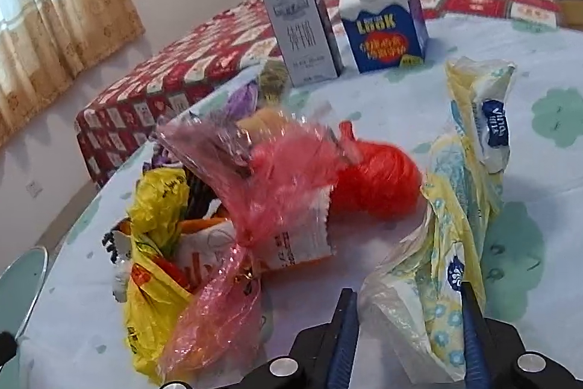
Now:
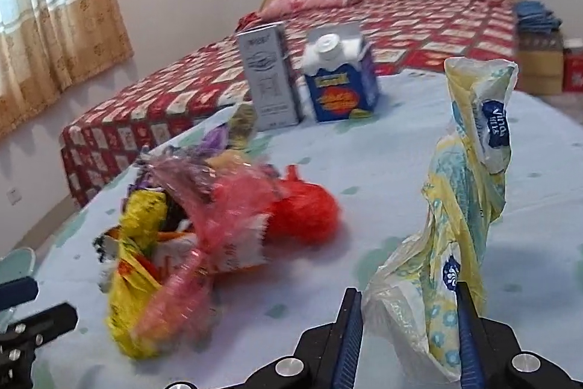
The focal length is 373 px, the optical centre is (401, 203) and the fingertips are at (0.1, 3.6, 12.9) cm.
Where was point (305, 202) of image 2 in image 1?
[378, 167]
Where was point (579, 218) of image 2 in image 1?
out of view
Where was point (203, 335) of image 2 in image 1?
[253, 354]
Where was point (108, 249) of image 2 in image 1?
[120, 248]
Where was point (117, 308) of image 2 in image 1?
[135, 330]
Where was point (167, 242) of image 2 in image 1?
[194, 235]
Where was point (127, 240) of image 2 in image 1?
[140, 238]
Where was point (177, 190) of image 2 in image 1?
[202, 165]
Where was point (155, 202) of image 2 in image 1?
[172, 183]
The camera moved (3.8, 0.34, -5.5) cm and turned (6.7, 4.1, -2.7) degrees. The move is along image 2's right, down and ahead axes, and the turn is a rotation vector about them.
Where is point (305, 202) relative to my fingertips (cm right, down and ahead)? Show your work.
Match in image 1: (378, 167)
Lens distortion: small
Corrected for the turn = (378, 167) rotated by (-6.7, -4.1, 2.7) degrees = (352, 209)
Disparity in x = 352 − 305 = 47 px
Pixels from centre = 352 − 401 = -49 px
Depth = (focal length × move right − pixels from centre × move ahead) / disparity = (373 × 3.8 − (-49) × (-5.5)) / 47 = (1417.4 − 269.5) / 47 = 1147.9 / 47 = 24.4 cm
Right of the camera ≈ -6.5 cm
Down from the camera ≈ -0.1 cm
From the fingertips = (right, down, depth) − fingertips = (-6.5, -0.1, 24.4) − (0.1, 3.6, 12.9) = (-6.6, -3.7, 11.5) cm
Between the fingers? no
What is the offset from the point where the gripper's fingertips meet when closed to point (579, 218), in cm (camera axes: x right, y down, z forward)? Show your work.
Match in image 1: out of view, so can't triangulate
Depth ≈ 22.8 cm
Right of the camera ≈ 11.8 cm
Down from the camera ≈ 1.0 cm
From the fingertips = (right, down, depth) − fingertips = (11.8, 1.0, 22.8) − (0.1, 3.6, 12.9) = (11.7, -2.6, 9.9) cm
Between the fingers? no
